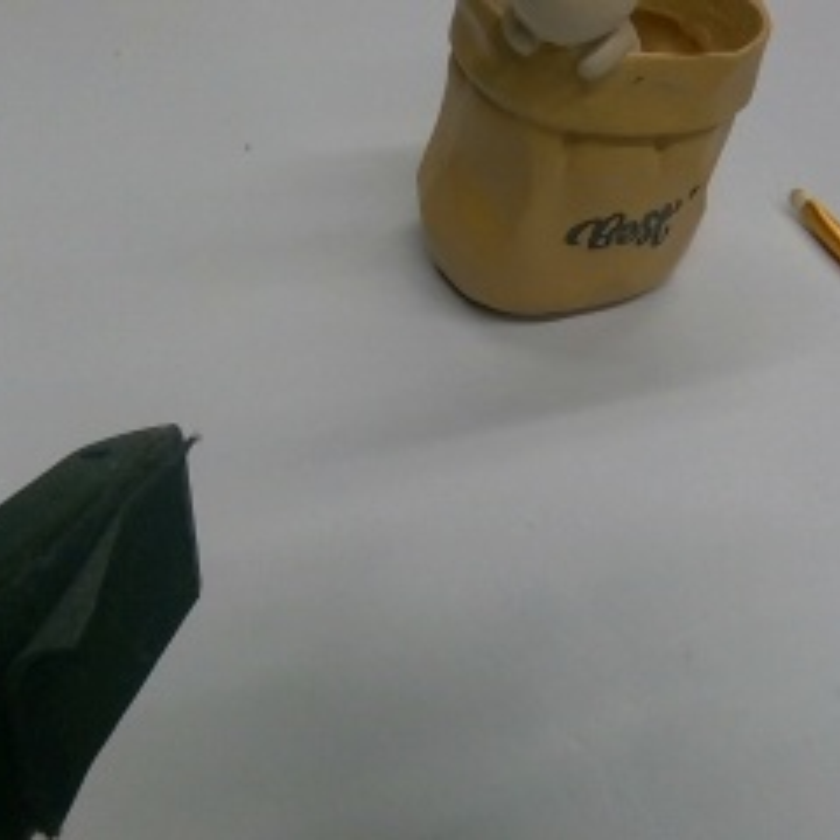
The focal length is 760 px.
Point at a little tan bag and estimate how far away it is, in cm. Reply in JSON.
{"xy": [593, 148], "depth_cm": 17.8}
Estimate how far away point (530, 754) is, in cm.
14.3
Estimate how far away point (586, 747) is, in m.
0.145
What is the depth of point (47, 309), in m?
0.203
